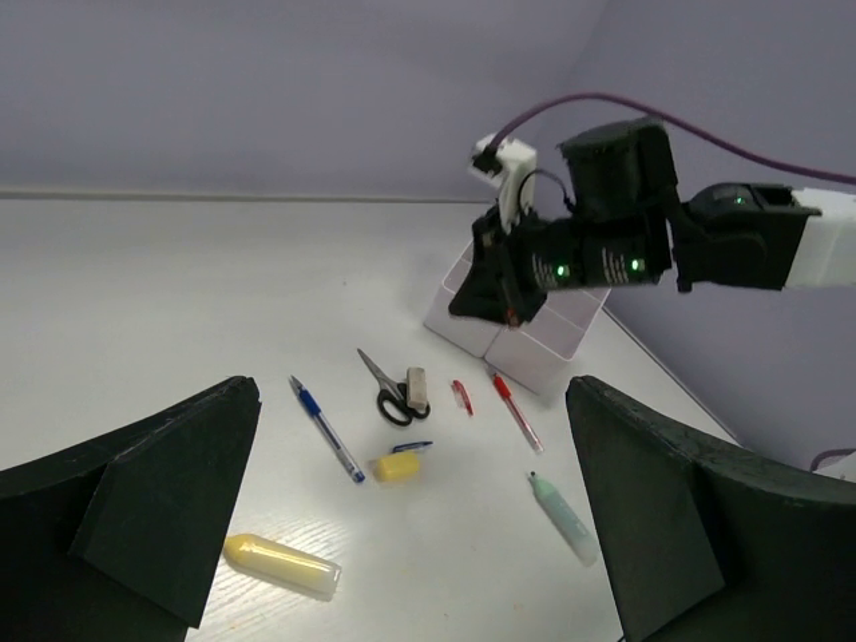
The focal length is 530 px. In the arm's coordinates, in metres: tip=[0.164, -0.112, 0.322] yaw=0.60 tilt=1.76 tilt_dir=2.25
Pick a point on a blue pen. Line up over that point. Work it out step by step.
Blue pen: pixel (343, 455)
Spot straight below the gripper: below the image
Error right in the image ≈ 0.033 m
Error up in the image ≈ 0.205 m
Image right, in the arm's axes = (cos(yaw), sin(yaw)) = (cos(0.60), sin(0.60)) = (0.825, 0.565)
Image up, in the arm's axes = (-sin(yaw), cos(yaw)) = (-0.565, 0.825)
Move = error right * image right + error up * image up = 0.033 * (0.825, 0.565) + 0.205 * (-0.565, 0.825) = (-0.089, 0.188) m
Target = tip + move = (0.164, -0.112) + (-0.089, 0.188) = (0.075, 0.076) m
Distance to move = sqrt((-0.089)^2 + 0.188^2) = 0.208 m
Already lined up (within 0.02 m)? 0.208 >= 0.02, so no
